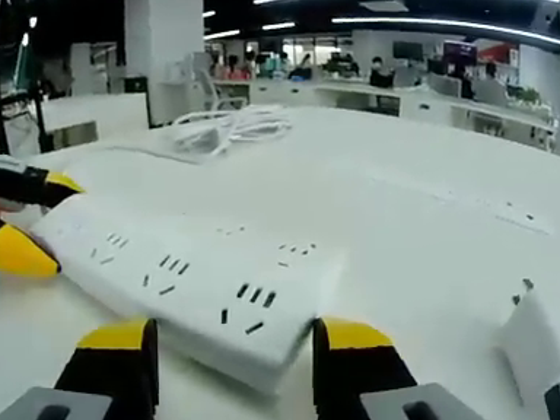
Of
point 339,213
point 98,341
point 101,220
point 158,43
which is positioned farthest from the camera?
point 158,43

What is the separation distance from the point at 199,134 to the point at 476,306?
414mm

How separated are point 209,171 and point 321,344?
0.298 m

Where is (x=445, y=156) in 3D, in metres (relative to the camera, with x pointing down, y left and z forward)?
(-0.082, -0.276, 0.453)

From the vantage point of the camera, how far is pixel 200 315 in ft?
0.404

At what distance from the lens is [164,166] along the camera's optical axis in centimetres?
37.9

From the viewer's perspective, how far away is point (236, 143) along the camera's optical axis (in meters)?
0.483

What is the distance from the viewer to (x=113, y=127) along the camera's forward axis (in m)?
1.782

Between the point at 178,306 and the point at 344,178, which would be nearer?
the point at 178,306

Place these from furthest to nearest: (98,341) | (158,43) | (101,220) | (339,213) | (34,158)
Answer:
(158,43) → (34,158) → (339,213) → (101,220) → (98,341)

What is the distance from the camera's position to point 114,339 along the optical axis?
0.282ft

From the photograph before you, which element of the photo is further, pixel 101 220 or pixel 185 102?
pixel 185 102

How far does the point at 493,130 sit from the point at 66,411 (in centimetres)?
313.1

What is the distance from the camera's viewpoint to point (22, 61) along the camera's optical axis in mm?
1025

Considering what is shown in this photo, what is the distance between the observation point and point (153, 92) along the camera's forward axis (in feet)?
11.819

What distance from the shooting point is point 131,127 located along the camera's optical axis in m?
1.884

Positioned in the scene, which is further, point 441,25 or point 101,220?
point 441,25

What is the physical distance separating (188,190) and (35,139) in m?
1.765

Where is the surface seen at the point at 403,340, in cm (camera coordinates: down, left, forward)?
(6.5, -6.3, 13.7)

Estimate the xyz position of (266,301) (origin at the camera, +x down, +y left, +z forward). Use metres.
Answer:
(0.039, 0.005, 0.128)

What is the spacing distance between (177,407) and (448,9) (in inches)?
219.58

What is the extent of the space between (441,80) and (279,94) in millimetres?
1870

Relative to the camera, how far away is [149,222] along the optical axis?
0.565 ft
